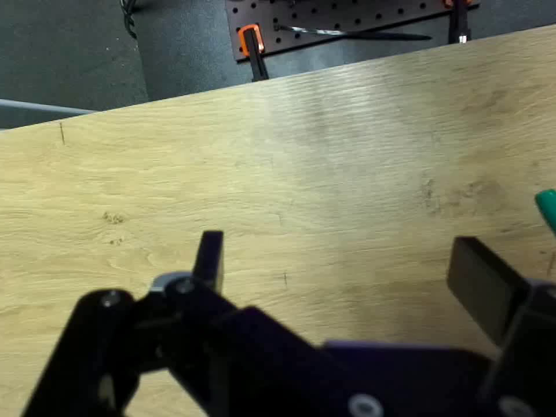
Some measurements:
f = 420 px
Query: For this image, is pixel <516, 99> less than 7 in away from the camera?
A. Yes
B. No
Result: B. No
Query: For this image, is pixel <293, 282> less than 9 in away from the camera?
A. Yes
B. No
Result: B. No
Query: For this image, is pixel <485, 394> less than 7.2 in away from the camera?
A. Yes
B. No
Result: A. Yes
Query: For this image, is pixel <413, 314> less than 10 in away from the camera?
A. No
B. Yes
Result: A. No
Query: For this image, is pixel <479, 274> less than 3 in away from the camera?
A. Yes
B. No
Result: B. No
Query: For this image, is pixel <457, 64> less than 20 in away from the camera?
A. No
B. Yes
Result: B. Yes
